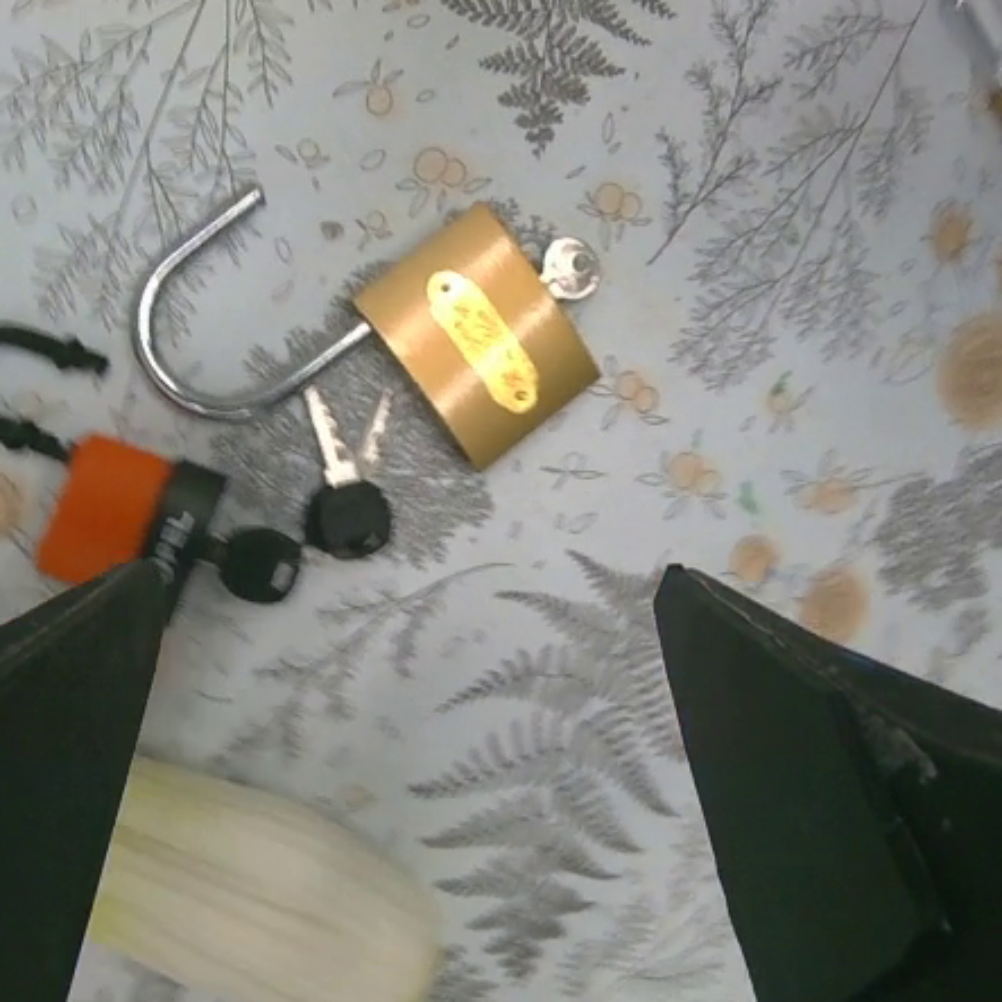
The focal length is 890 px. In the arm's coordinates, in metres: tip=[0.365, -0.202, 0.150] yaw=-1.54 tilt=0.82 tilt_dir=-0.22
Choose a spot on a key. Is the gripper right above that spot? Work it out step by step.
Key: pixel (349, 512)
Spot straight below the gripper: (312, 504)
Offset right in the image ≈ 0.011 m
Offset up in the image ≈ -0.002 m
Image right, in the arm's axes = (cos(yaw), sin(yaw)) = (cos(-1.54), sin(-1.54)) = (0.031, -1.000)
Image up, in the arm's axes = (-sin(yaw), cos(yaw)) = (1.000, 0.031)
Move = offset right × image right + offset up × image up = 0.011 × (0.031, -1.000) + (-0.002) × (1.000, 0.031) = (-0.002, -0.011) m
New position = tip + move = (0.365, -0.202) + (-0.002, -0.011) = (0.363, -0.213) m
Distance to move = √((-0.002)² + (-0.011)²) = 0.011 m
Lined up (within 0.02 m)? 0.011 < 0.02, so yes
